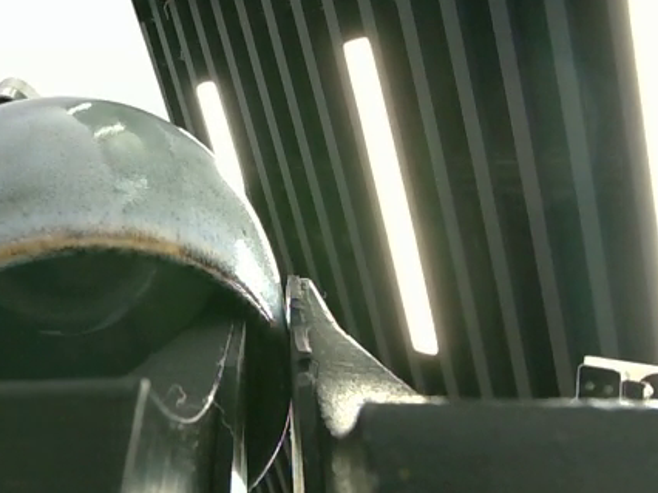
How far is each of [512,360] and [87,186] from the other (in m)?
2.313

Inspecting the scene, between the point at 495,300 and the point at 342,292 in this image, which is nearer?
the point at 495,300

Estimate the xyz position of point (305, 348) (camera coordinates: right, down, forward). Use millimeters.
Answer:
(-4, 16, 97)

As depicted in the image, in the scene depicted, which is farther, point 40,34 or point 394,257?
point 394,257

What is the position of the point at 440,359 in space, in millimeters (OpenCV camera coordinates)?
(425, 431, 2385)

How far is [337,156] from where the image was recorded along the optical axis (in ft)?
7.908

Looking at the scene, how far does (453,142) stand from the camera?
85.08 inches

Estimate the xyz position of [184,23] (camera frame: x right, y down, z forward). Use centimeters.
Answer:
(-69.0, -106.3, 277.2)

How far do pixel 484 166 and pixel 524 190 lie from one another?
0.513ft

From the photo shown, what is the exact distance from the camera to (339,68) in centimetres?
235.5

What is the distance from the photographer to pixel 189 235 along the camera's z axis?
4.25 inches

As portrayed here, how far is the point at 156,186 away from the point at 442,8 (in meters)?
2.126

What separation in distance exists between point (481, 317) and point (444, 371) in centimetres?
28.9

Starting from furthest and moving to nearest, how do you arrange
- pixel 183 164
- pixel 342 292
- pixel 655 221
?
pixel 342 292
pixel 655 221
pixel 183 164

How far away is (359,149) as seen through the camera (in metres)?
2.410

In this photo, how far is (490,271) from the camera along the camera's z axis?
2258 millimetres

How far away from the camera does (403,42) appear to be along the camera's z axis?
2206mm

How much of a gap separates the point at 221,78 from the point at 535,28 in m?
1.402

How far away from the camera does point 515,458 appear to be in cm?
3.3

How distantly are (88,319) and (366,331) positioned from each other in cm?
249.0

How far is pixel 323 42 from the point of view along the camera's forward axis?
7.692 ft

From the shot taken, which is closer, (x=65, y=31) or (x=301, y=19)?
(x=65, y=31)

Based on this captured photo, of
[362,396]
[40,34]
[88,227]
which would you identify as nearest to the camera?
[362,396]
